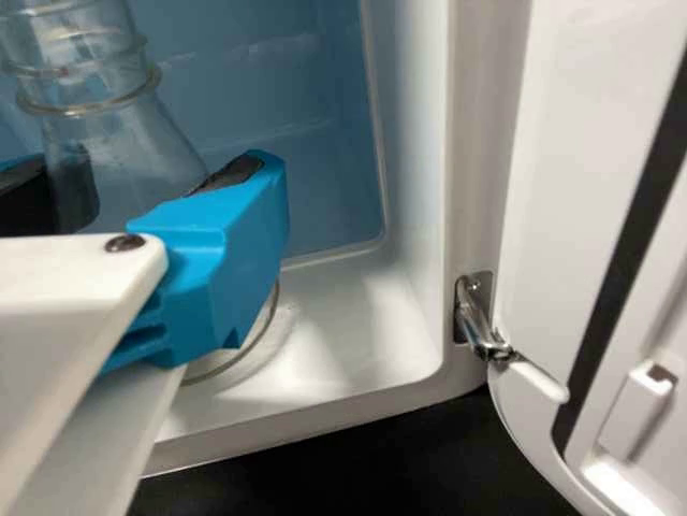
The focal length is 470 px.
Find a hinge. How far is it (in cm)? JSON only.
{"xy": [473, 330], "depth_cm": 15.0}
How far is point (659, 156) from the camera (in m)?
0.084
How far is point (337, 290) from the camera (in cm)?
21.2
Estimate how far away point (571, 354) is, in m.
0.122
